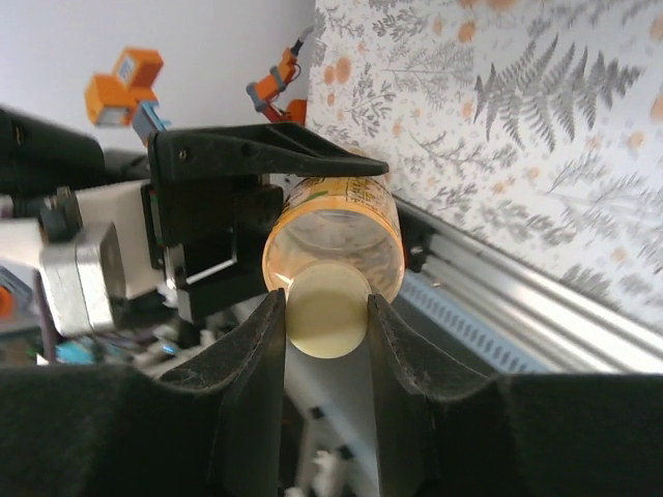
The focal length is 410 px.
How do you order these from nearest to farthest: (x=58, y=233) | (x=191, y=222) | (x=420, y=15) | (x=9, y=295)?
(x=58, y=233) < (x=191, y=222) < (x=420, y=15) < (x=9, y=295)

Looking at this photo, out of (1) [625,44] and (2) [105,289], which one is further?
(1) [625,44]

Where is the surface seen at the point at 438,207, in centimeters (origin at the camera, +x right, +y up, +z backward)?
(13.2, 4.9, -51.2)

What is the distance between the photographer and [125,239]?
20.8 cm

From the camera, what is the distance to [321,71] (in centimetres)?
68.3

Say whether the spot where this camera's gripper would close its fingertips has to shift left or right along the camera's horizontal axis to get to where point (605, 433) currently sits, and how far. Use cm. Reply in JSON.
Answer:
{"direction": "right", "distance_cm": 2.4}

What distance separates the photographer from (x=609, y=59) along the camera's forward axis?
0.332m

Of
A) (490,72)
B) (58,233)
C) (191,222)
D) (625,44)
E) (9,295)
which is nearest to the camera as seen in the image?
(58,233)

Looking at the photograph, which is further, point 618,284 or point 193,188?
point 618,284

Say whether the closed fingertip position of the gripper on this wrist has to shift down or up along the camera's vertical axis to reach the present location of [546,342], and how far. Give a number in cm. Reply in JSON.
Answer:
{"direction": "down", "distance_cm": 7.9}

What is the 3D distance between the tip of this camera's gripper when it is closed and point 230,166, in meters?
0.102

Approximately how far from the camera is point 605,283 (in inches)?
14.18

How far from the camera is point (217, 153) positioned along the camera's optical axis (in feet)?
0.676

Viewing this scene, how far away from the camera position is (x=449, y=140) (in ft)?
1.583

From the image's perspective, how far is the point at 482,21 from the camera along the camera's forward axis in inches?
16.64

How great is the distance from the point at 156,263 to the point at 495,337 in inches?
15.19

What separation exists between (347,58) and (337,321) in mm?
597

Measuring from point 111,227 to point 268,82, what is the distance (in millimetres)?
628

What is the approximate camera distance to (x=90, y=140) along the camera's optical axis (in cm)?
24.8

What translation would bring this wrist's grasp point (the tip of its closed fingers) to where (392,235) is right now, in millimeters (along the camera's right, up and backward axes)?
(28, 24, -31)

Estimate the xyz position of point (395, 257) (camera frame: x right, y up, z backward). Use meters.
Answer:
(0.028, -0.005, -0.184)

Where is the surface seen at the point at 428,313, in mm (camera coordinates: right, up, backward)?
(130, -91, -557)

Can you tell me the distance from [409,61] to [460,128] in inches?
4.80

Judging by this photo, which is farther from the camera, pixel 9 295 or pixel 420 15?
pixel 9 295

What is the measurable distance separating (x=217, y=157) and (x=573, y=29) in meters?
0.337

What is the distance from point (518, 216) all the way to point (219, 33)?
1.827 feet

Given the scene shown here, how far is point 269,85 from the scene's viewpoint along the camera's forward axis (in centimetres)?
75.2
